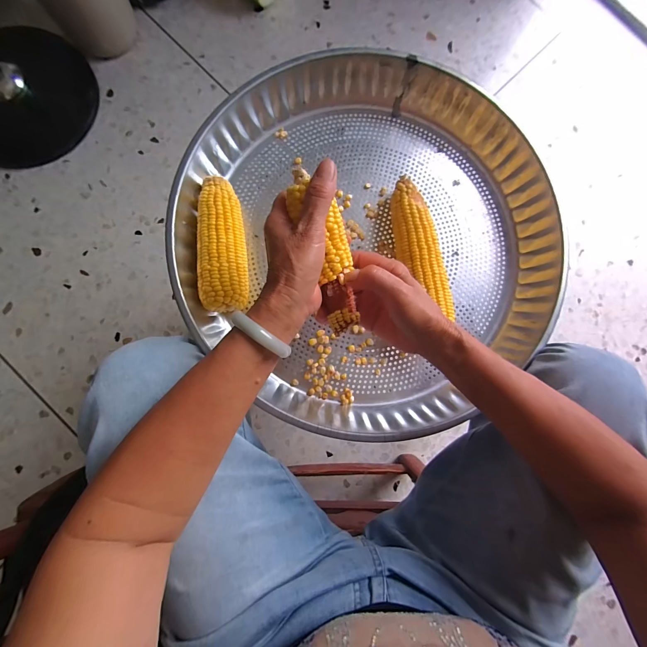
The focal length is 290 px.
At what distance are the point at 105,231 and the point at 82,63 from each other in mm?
472

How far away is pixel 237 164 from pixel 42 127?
30.64 inches

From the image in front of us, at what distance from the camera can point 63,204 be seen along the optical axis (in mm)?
734

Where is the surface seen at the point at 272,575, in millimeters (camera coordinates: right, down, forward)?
(-54, 268, 305)

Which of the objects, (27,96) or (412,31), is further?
(412,31)

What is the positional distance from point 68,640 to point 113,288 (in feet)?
2.436

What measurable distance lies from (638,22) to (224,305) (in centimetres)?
158.6

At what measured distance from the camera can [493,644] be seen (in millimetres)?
207

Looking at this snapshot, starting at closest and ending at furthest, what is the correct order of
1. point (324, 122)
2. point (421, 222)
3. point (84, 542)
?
point (84, 542) < point (421, 222) < point (324, 122)

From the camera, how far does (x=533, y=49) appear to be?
0.891 metres

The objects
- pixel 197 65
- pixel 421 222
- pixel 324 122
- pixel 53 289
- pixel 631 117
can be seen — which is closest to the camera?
pixel 421 222

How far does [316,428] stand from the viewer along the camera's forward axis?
32.9 centimetres

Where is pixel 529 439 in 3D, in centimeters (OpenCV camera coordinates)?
(19.2, 10.8, 26.6)

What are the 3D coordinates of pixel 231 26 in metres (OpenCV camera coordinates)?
(-0.268, -0.862, 0.830)

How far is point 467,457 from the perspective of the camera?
1.197ft

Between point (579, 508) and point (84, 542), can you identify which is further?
point (579, 508)

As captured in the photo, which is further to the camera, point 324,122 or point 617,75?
point 617,75

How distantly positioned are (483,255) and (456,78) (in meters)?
0.242

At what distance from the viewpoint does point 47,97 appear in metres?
0.760

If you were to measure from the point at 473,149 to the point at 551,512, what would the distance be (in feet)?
1.565

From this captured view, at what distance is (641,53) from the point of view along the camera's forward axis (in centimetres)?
90.2

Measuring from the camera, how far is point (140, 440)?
0.691ft

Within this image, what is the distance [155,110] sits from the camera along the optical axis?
0.779 m
